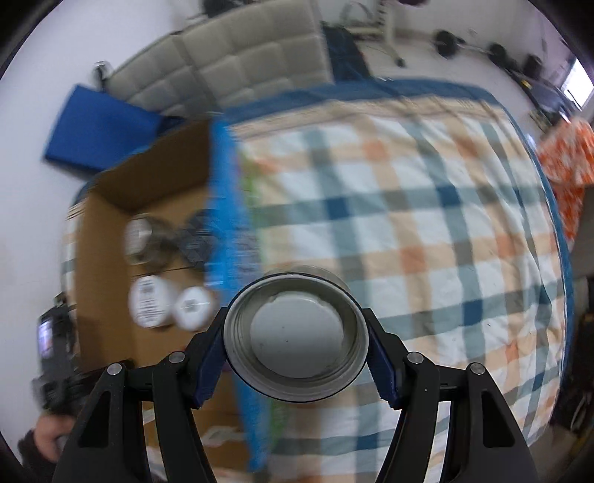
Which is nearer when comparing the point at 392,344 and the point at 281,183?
the point at 392,344

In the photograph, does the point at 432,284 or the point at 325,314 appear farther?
the point at 432,284

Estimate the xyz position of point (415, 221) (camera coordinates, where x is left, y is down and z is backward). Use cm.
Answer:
(-13.7, -3.5, -23.4)

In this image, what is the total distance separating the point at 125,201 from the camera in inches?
10.98

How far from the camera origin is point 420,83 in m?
0.25

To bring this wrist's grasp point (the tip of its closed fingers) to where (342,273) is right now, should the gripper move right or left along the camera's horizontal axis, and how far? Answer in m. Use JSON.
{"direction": "right", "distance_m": 0.050}

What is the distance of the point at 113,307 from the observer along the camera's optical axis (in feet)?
0.85

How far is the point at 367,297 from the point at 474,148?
25.8 cm

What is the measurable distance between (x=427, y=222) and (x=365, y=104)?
0.610ft

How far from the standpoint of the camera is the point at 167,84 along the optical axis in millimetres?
562

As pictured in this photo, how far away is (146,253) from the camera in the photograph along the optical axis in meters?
0.24

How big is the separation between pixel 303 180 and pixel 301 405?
0.870 ft

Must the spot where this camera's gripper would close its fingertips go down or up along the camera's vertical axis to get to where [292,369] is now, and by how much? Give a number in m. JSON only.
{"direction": "down", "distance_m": 0.019}

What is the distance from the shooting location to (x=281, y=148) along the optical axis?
0.28 m

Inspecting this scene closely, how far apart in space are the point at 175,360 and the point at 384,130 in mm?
319

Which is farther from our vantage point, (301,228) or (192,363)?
(301,228)

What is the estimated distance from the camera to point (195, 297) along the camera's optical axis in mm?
253

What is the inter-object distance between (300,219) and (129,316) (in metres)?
0.30

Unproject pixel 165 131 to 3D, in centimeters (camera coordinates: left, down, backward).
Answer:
(48.6, -45.4, -67.2)

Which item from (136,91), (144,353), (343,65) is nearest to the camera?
(144,353)

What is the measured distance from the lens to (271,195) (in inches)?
10.71

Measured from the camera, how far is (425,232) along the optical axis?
0.23 metres

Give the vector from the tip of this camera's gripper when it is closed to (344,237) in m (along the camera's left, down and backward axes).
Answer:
(-0.053, -0.053, -0.118)

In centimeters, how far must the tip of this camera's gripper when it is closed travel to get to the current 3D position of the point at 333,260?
12.6

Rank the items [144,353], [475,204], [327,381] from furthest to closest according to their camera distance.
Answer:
[144,353] → [475,204] → [327,381]

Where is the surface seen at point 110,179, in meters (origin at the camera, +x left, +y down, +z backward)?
(0.247, -0.098, -0.221)

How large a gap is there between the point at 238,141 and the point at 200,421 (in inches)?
15.78
